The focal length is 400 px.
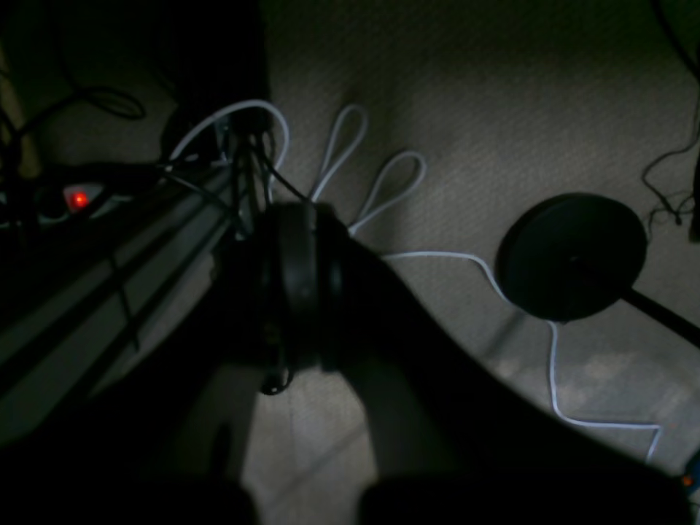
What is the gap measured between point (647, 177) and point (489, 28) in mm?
334

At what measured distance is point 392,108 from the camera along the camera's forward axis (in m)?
0.57

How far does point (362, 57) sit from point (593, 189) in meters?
0.40

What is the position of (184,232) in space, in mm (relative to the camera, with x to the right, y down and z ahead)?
(-134, -24, 313)

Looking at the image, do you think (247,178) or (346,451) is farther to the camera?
(346,451)

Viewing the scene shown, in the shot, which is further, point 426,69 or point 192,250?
point 426,69

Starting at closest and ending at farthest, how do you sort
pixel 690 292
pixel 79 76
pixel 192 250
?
1. pixel 192 250
2. pixel 79 76
3. pixel 690 292

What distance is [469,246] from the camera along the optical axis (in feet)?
2.16

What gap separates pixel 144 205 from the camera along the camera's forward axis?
295 mm

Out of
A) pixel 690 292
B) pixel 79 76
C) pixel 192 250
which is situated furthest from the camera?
pixel 690 292

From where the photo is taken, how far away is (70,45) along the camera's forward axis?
49.2cm

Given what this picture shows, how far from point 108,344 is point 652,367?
2.935ft

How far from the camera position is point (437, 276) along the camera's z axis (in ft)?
2.19

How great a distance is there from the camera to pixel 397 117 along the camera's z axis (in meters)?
0.58

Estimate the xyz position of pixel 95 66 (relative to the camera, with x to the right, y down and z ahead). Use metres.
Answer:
(-0.340, -0.262, 0.502)

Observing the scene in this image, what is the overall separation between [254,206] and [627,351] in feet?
2.29

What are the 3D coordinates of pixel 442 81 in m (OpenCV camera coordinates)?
(0.127, -0.251, 0.568)

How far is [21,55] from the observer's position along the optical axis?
1.600 ft

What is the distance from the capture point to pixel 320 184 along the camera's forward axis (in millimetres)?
599

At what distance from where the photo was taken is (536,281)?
2.196 ft

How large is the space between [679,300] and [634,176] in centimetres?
24.9

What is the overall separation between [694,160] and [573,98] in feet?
0.72

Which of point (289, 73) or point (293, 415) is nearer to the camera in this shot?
point (289, 73)
